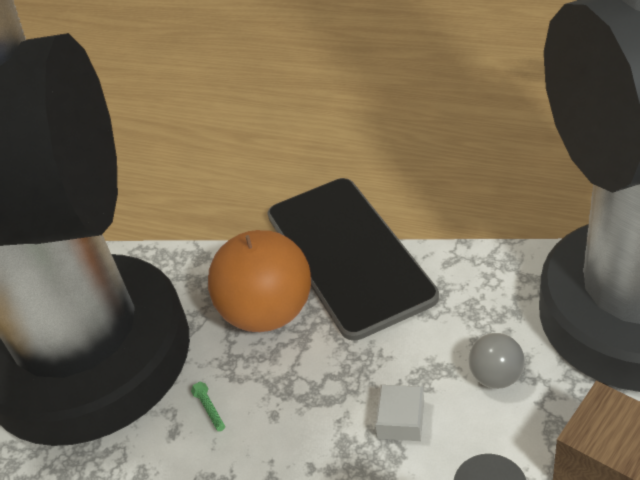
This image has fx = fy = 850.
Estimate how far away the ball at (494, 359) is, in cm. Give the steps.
Real size ≈ 3.3 cm
Endpoints: (476, 341), (516, 380)
Apparent size = √((516 - 476)² + (380 - 341)²) = 56 px
Depth = focal length · real size / apparent size = 850 · 3.3 / 56 = 50.1 cm
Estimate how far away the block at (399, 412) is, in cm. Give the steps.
Real size ≈ 3.2 cm
Endpoints: (398, 439), (401, 386)
Apparent size = √((401 - 398)² + (439 - 386)²) = 53 px
Depth = focal length · real size / apparent size = 850 · 3.2 / 53 = 51.3 cm
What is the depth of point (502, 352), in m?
0.508
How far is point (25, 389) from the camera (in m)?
0.536
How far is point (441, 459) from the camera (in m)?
0.500
